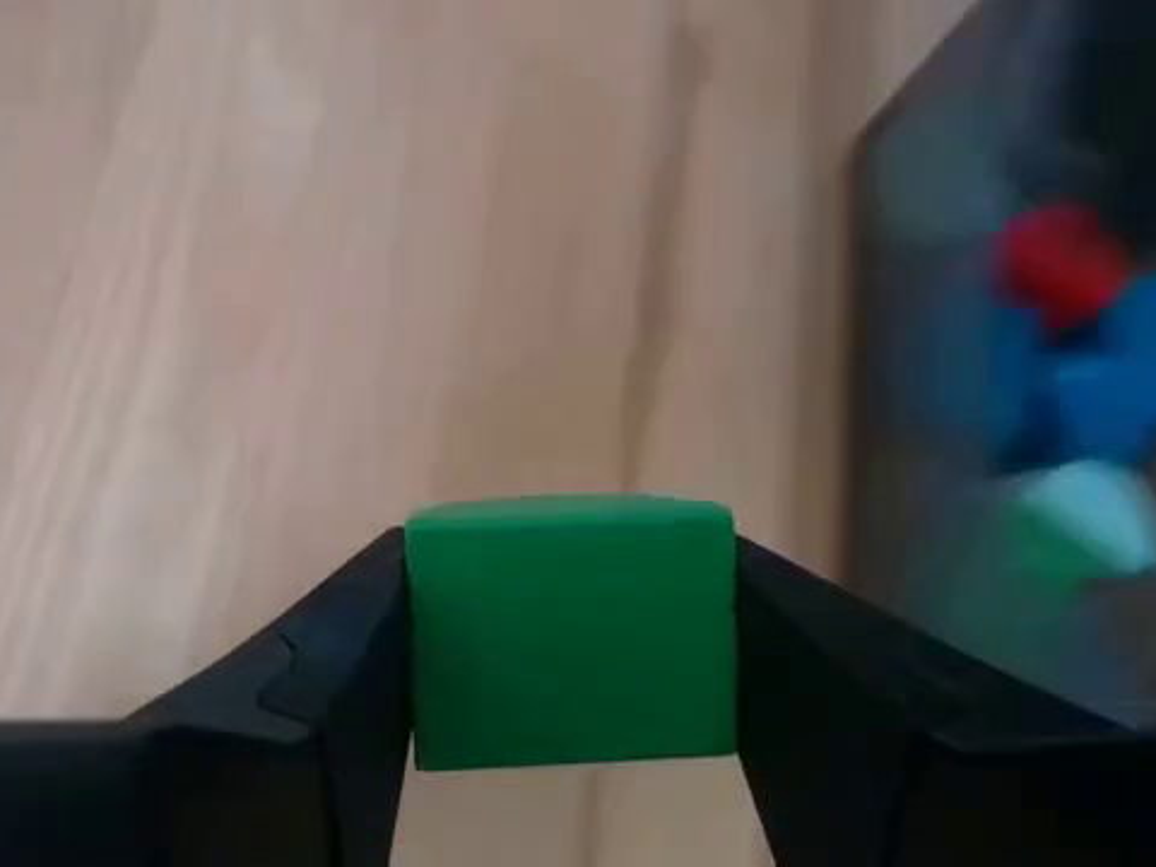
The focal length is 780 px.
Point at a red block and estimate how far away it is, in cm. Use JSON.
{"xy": [1068, 266], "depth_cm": 20.2}
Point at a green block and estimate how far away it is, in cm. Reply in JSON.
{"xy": [574, 634], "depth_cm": 8.6}
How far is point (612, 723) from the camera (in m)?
0.086
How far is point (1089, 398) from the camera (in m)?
0.202
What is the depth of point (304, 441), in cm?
18.3
